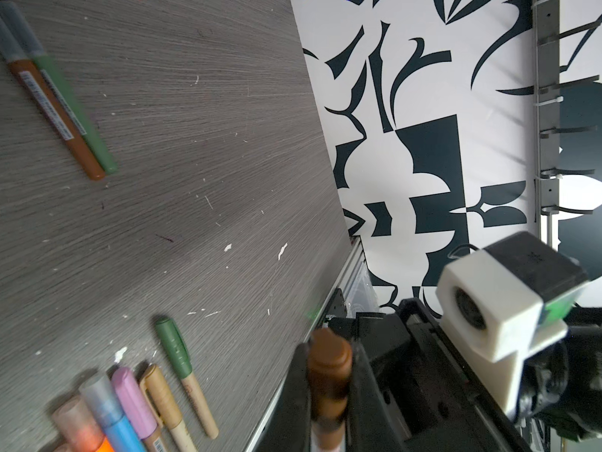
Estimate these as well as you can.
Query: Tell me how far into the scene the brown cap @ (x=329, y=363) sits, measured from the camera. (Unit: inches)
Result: 2.8 inches.
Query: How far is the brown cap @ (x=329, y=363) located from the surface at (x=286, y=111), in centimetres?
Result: 46.6 centimetres.
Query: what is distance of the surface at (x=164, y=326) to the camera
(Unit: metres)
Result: 0.246 metres.
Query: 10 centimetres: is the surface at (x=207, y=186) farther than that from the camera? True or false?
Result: True.
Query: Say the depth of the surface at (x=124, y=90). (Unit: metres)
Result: 0.242 metres.
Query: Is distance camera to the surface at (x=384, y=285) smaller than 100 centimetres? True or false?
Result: True.
